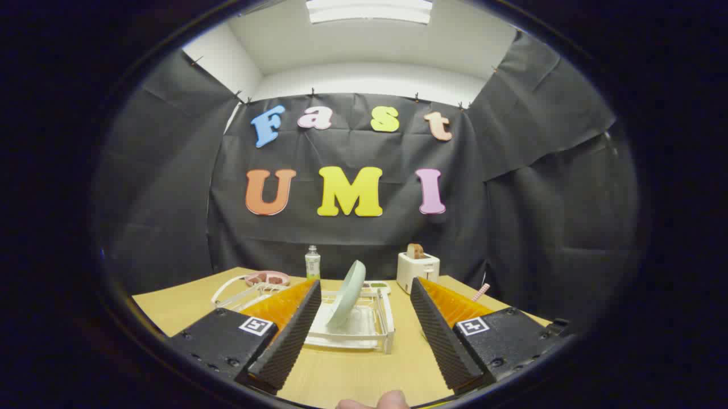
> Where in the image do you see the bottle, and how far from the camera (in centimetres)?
(313, 262), 67.0 cm
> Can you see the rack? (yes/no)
yes
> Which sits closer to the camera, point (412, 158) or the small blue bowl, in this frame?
not visible
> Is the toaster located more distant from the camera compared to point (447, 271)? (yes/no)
no
